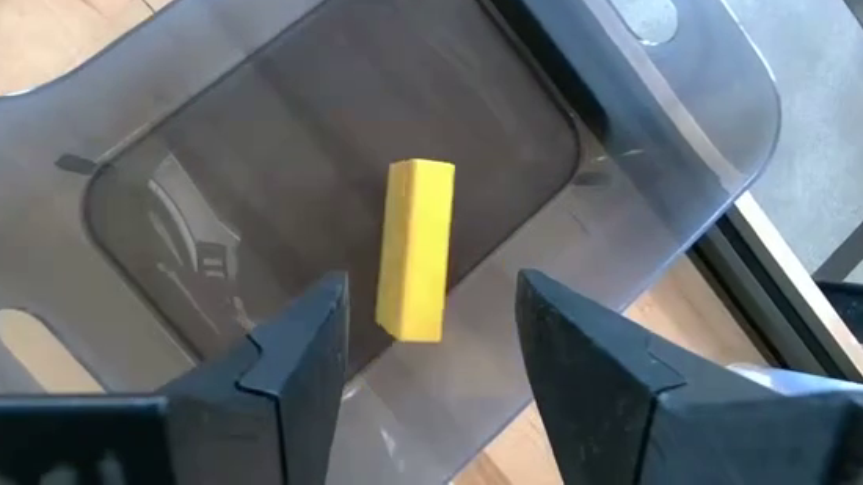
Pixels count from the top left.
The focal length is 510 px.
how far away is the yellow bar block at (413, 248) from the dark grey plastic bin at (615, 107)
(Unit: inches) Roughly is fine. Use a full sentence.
The estimated distance from the yellow bar block to the dark grey plastic bin is 4 inches.
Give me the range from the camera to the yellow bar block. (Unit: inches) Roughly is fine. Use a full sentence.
The estimated depth of the yellow bar block from the camera is 7 inches.
